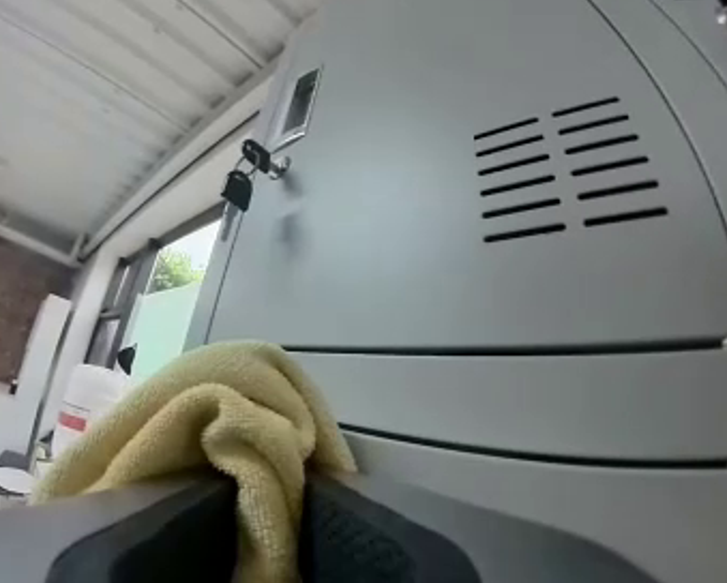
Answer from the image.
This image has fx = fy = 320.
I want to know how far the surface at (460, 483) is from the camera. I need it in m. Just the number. 0.10
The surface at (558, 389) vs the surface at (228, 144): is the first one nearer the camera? Yes.
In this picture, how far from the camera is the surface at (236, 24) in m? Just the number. 1.22
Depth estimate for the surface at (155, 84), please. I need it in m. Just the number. 1.46
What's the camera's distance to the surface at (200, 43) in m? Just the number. 1.28
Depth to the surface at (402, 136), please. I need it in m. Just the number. 0.18
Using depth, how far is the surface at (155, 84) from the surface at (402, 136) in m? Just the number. 2.08
